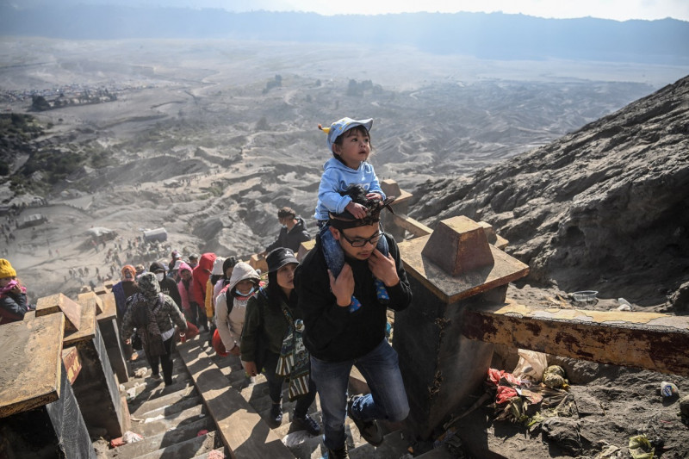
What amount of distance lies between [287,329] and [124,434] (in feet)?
6.49

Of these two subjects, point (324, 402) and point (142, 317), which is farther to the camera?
point (142, 317)

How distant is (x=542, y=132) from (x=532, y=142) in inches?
274

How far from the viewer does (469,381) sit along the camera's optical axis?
8.89 ft

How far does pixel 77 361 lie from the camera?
10.6ft

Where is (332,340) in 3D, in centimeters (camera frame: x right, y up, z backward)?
(-7, -66, -231)

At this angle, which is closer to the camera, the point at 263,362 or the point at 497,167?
the point at 263,362

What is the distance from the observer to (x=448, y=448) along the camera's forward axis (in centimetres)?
252

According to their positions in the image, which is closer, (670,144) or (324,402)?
(324,402)

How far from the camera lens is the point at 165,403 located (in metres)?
4.41

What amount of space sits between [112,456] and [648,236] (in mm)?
5955

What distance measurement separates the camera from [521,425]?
2.46 meters

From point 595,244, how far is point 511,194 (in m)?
2.85

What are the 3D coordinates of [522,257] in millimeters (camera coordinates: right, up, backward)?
(2542, -406, -5520)

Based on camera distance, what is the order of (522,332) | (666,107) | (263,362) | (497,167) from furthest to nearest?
(497,167) → (666,107) → (263,362) → (522,332)

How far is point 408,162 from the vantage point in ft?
154

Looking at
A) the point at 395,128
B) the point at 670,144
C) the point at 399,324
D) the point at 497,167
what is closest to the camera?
the point at 399,324

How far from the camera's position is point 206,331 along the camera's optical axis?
6637 mm

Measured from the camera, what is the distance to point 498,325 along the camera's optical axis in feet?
7.24

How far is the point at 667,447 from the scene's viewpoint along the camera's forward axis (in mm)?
2047

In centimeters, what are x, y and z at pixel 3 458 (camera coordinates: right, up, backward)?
(-167, -112, -190)

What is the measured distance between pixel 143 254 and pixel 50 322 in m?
24.2

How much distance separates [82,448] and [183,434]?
1.16 m
